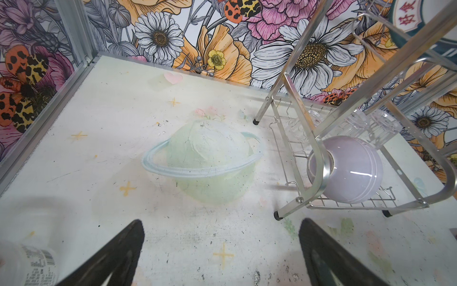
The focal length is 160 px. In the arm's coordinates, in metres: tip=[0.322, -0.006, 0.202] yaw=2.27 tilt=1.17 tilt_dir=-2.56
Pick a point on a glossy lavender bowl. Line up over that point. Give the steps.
Glossy lavender bowl: pixel (351, 170)
Spot straight below the gripper: (187, 259)
Offset right in the picture ≈ 0.225 m
Offset up in the picture ≈ 0.097 m
Picture right, in the arm's axes = (cos(yaw), sin(yaw)) = (cos(2.27), sin(2.27)) = (-0.644, 0.765)
Picture up, in the arm's axes = (-sin(yaw), cos(yaw)) = (-0.765, -0.644)
Move = offset right · picture right + offset up · picture up = 0.225 · (-0.644, 0.765) + 0.097 · (-0.765, -0.644) = (-0.219, 0.110) m
New position = tip + move = (0.322, -0.006) + (-0.219, 0.110) = (0.103, 0.104) m
Length of the move = √((-0.219)² + 0.110²) = 0.245 m
Lined up to begin with (within 0.02 m)? 0.245 ≥ 0.02, so no
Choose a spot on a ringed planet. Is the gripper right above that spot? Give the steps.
Ringed planet: pixel (205, 161)
Spot straight below the gripper: (187, 259)
Offset right in the picture ≈ 0.016 m
Offset up in the picture ≈ 0.159 m
Picture right, in the arm's axes = (cos(yaw), sin(yaw)) = (cos(2.27), sin(2.27)) = (-0.644, 0.765)
Picture up, in the arm's axes = (-sin(yaw), cos(yaw)) = (-0.765, -0.644)
Move = offset right · picture right + offset up · picture up = 0.016 · (-0.644, 0.765) + 0.159 · (-0.765, -0.644) = (-0.132, -0.090) m
New position = tip + move = (0.322, -0.006) + (-0.132, -0.090) = (0.190, -0.096) m
Length of the move = √((-0.132)² + (-0.090)²) = 0.160 m
Lined up (within 0.02 m)? 0.160 ≥ 0.02, so no
